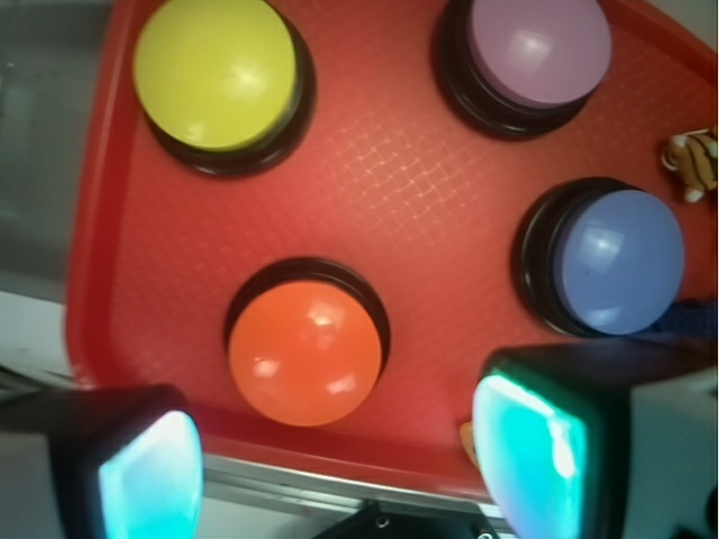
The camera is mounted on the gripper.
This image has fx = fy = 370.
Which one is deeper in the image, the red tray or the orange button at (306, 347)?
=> The red tray.
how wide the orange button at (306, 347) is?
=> ~67 millimetres.
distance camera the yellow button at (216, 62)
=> ~147 millimetres.
